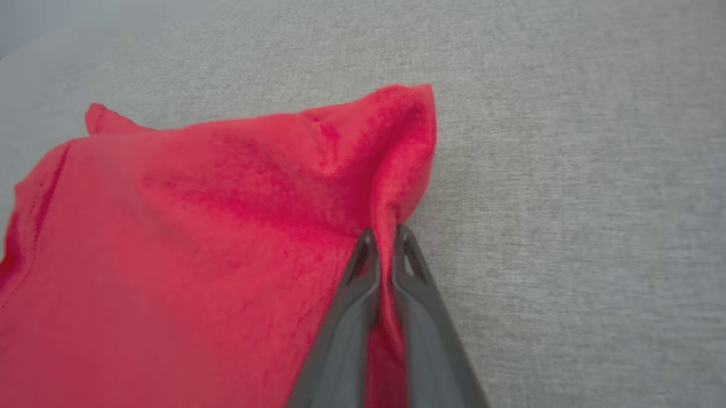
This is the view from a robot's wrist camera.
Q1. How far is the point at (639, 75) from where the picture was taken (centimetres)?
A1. 14.3 cm.

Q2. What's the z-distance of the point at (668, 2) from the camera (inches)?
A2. The depth is 6.3 in.

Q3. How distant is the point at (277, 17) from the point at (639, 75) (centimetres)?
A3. roughly 23.0 cm

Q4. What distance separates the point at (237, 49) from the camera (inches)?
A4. Its depth is about 9.2 in.

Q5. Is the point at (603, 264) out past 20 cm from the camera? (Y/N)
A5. N

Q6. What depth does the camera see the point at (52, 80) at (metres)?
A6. I'd estimate 0.302 m.

